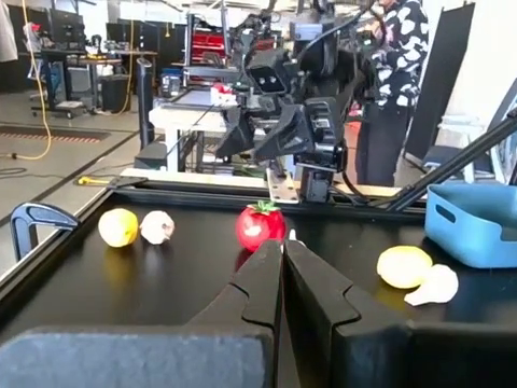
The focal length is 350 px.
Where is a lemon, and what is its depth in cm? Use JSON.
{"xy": [119, 219], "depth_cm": 46.2}
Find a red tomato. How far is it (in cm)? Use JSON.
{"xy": [261, 224], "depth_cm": 46.0}
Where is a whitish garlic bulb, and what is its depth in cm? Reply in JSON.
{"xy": [157, 225], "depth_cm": 47.8}
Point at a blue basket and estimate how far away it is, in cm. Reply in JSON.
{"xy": [504, 241], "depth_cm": 45.3}
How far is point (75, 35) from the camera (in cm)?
457.3
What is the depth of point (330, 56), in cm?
44.5
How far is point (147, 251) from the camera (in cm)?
46.9
